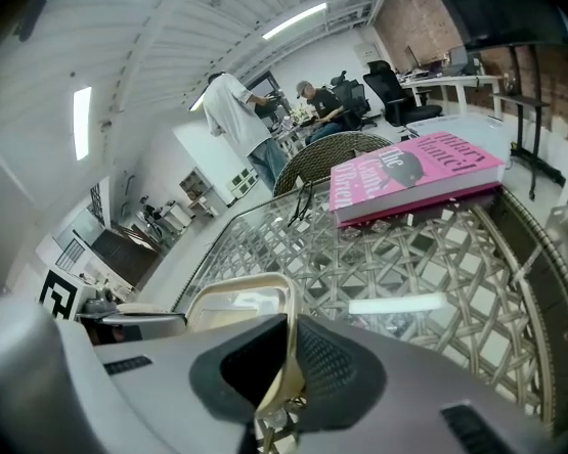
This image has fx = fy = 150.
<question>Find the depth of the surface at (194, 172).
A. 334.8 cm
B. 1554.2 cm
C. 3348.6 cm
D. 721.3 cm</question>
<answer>A</answer>
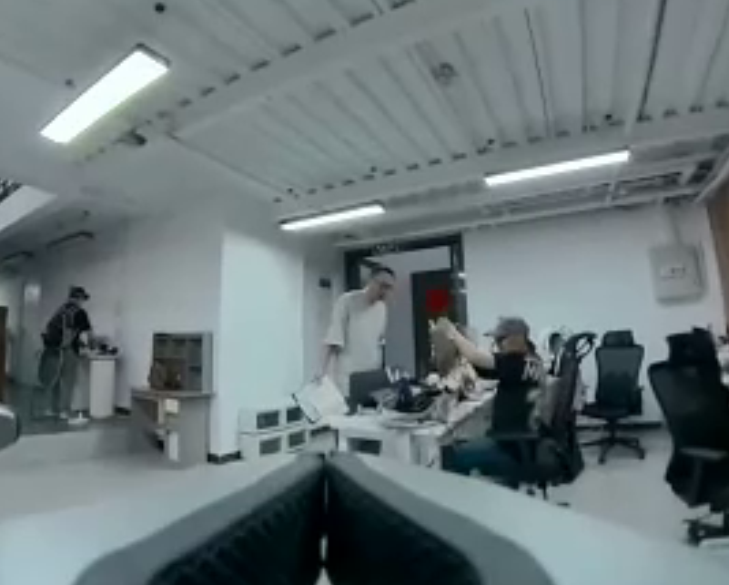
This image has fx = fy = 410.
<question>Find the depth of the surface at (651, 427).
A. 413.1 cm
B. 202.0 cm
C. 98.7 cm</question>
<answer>A</answer>
